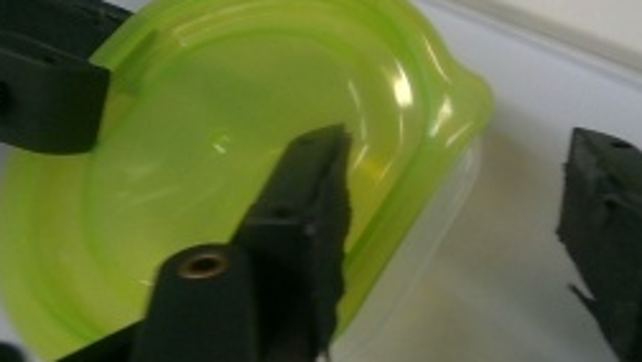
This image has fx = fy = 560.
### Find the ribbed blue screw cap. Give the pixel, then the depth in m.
I don't see the ribbed blue screw cap anywhere in the frame.

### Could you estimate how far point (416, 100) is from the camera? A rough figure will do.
approximately 0.10 metres

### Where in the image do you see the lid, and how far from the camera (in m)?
(217, 136), 0.12 metres

